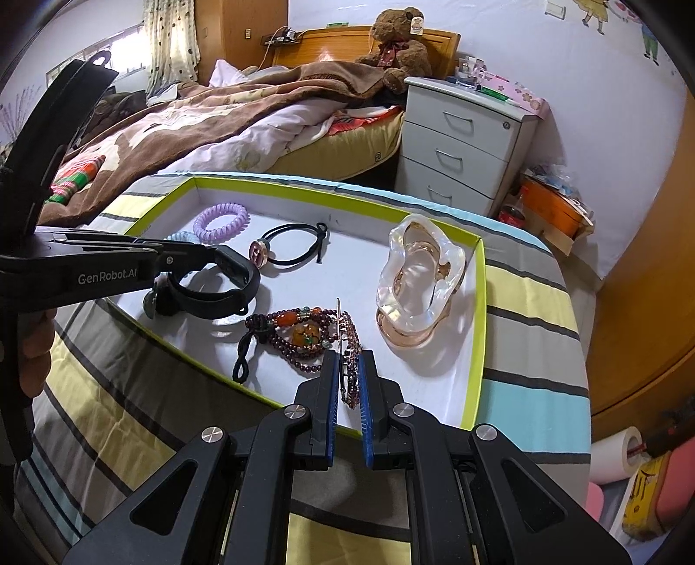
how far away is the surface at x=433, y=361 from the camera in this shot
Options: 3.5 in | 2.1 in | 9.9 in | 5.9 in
5.9 in
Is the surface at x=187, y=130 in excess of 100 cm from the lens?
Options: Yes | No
No
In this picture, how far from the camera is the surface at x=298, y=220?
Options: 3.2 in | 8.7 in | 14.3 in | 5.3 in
8.7 in
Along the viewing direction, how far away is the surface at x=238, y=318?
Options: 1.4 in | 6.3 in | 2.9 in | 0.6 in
6.3 in
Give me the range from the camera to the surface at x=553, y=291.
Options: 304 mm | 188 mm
188 mm
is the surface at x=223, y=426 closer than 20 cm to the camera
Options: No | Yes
Yes
